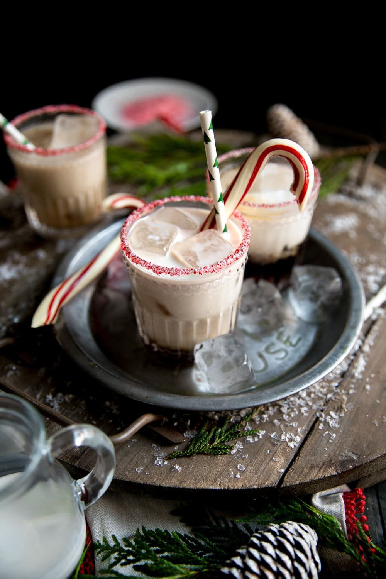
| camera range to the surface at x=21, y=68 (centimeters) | 115.6 |
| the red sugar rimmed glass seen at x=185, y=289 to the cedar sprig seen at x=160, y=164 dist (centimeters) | 27.1 |
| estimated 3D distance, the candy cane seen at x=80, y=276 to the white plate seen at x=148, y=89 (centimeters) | 44.4 |
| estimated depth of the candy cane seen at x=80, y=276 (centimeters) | 54.0 |
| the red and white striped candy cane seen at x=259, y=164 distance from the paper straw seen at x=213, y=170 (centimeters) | 3.0 |
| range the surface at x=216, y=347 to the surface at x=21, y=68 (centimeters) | 79.7 |
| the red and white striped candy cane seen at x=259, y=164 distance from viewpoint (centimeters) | 47.2 |
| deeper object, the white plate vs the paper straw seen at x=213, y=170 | white plate |
